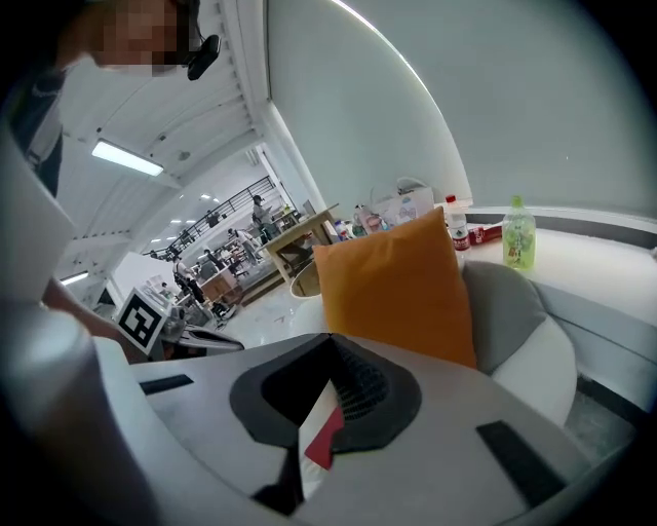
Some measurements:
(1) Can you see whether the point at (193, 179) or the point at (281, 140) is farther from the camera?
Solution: The point at (193, 179)
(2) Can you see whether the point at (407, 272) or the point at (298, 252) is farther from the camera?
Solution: The point at (298, 252)
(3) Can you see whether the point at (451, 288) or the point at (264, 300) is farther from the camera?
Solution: The point at (264, 300)
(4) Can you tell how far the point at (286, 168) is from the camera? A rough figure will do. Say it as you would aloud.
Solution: Two hundred thirty-seven centimetres
